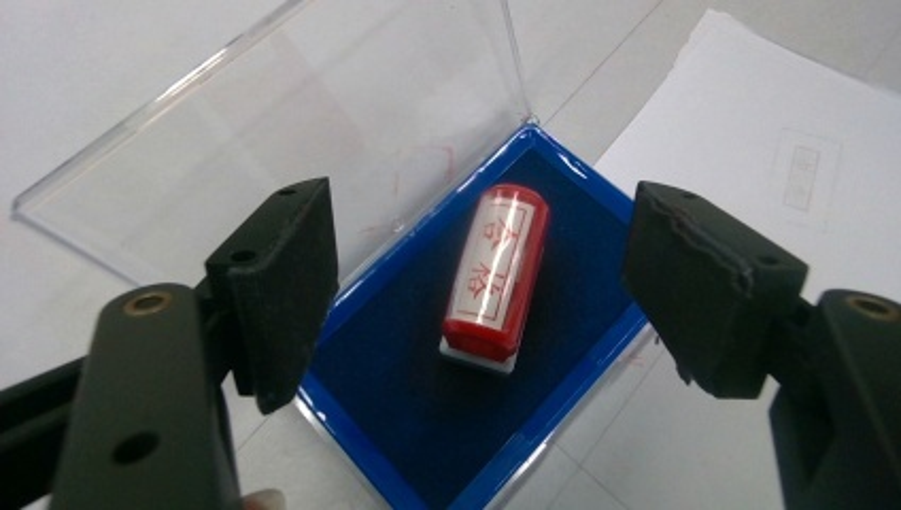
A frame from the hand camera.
Query: Longest visible extent of the red cylindrical stamp?
Result: Approx. 5.8 centimeters
Query: what depth is the small case at
Result: Approx. 15.0 centimeters
Query: Determine the physical width of the red cylindrical stamp.
Result: Approx. 2.4 centimeters
Query: What distance separates the red cylindrical stamp from the camera?
Result: Approx. 13.9 centimeters
